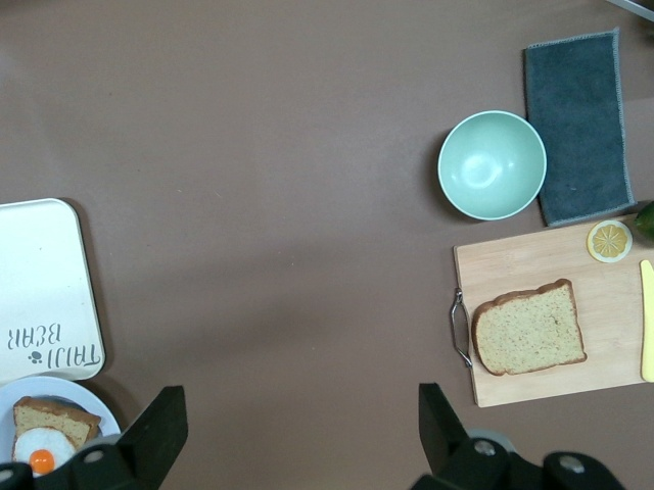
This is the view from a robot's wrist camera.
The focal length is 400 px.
[request] Depth estimate for the pale round plate at (104, 417), please.
[reply] roughly 21.9 inches
[request] Depth estimate for point (135, 296), please.
[reply] roughly 22.4 inches
[request] Depth estimate for point (280, 177), please.
[reply] roughly 21.5 inches
[request] Depth estimate for point (520, 149), please.
[reply] roughly 20.0 inches
